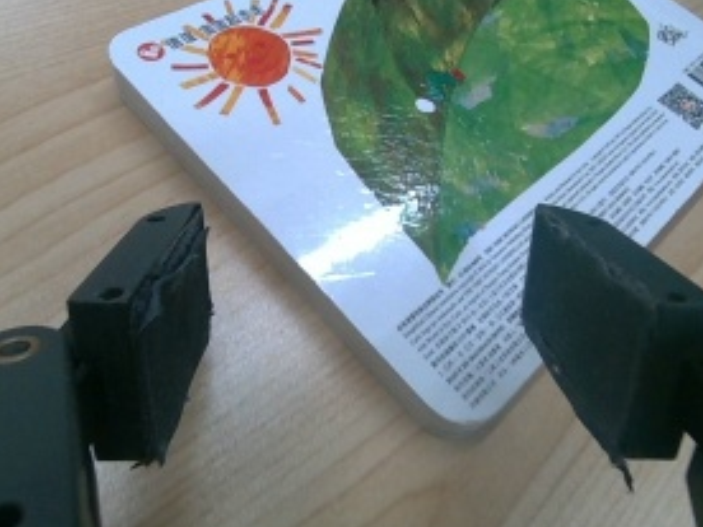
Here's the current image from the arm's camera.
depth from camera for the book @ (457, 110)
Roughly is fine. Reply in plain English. The camera sees the book @ (457, 110) at a depth of 149 mm.
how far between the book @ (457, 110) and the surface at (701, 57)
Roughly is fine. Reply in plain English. The book @ (457, 110) and the surface at (701, 57) are 98 mm apart.
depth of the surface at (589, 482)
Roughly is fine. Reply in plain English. The z-distance from the camera to the surface at (589, 482) is 118 mm.
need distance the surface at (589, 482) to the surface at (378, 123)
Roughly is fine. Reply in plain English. The 3D distance between the surface at (589, 482) and the surface at (378, 123) comes to 95 mm.
